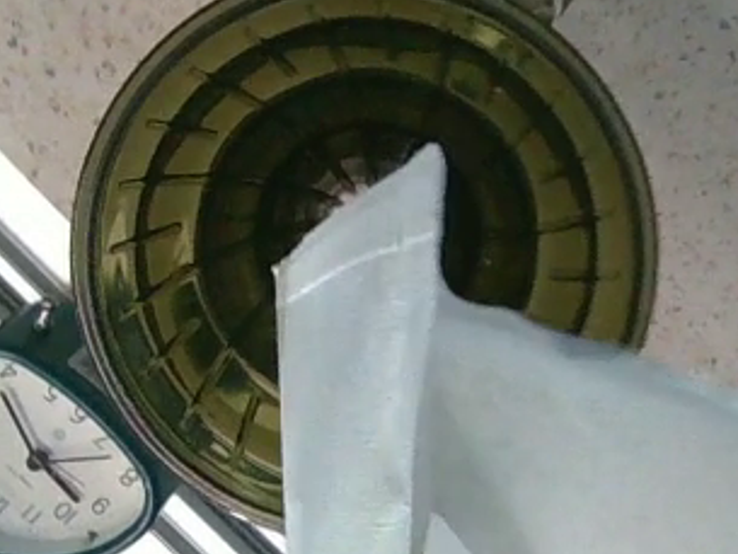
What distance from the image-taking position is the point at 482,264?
0.642 feet

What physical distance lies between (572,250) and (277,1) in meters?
0.071

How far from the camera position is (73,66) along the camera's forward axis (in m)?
0.348

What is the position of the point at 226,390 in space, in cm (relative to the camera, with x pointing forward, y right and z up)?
(19.3, -2.9, -2.3)

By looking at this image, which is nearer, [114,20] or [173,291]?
[173,291]

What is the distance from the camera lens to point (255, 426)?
191 mm

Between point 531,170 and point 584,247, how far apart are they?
19mm

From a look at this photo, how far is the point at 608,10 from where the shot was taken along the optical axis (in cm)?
34.4

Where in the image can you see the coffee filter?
(594, 489)

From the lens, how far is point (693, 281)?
36.1 centimetres

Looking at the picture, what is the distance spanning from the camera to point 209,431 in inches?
7.31

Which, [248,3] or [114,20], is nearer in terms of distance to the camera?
[248,3]

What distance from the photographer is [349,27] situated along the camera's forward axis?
0.175 meters

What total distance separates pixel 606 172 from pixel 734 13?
212 mm

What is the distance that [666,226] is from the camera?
0.357 metres

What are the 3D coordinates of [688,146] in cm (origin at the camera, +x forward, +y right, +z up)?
(35.2, 12.0, 4.9)

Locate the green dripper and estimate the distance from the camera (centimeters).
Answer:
[180,151], 18.2 centimeters

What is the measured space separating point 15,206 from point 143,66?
0.214 m
